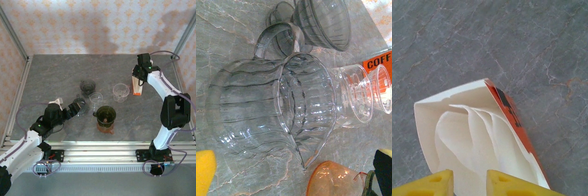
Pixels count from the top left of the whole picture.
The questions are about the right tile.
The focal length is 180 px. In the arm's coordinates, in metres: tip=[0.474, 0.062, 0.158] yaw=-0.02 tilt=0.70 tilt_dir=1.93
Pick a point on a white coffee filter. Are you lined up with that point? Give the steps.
White coffee filter: pixel (468, 139)
Spot straight below the gripper: (503, 159)
Offset right in the image ≈ -0.011 m
Offset up in the image ≈ 0.021 m
Image right, in the arm's axes = (cos(yaw), sin(yaw)) = (cos(-0.02), sin(-0.02)) = (1.000, -0.020)
Image up, in the arm's axes = (-sin(yaw), cos(yaw)) = (0.020, 1.000)
Move = offset right × image right + offset up × image up = -0.011 × (1.000, -0.020) + 0.021 × (0.020, 1.000) = (-0.011, 0.021) m
Goal = tip + move = (0.474, 0.062) + (-0.011, 0.021) = (0.463, 0.083) m
Distance to move = √((-0.011)² + 0.021²) = 0.024 m
Lined up (within 0.02 m)? 0.024 ≥ 0.02, so no
